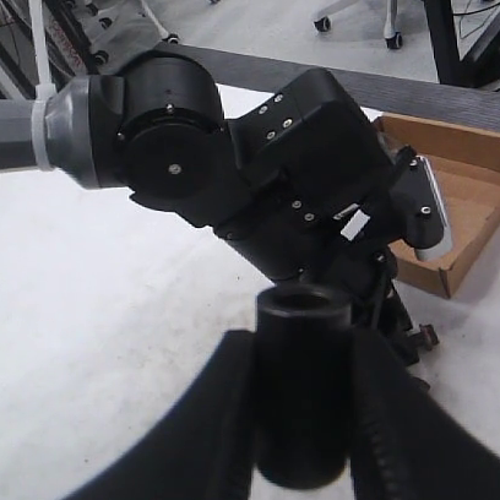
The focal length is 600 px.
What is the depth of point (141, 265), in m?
0.622
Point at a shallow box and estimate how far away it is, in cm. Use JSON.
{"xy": [467, 204], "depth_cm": 54.2}
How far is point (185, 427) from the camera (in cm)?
8.0
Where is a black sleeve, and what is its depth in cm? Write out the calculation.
Position in the image: (303, 405)
Endpoints: (303, 283), (303, 489)
Size in pixels = 489 - 283 = 206 px
Actual size ≈ 3.7 cm
Depth = focal length · actual size / size in pixels = 600 · 3.7 / 206 = 10.8 cm
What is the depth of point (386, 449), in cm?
8.0
